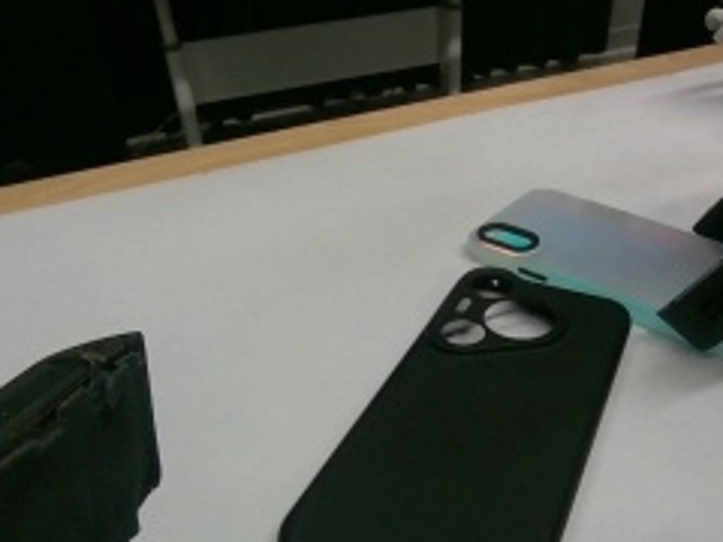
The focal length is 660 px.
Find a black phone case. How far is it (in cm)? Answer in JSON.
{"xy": [426, 519], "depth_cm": 19.4}
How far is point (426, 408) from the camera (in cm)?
23.1
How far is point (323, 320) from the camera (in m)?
0.290
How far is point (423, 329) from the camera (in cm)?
26.6
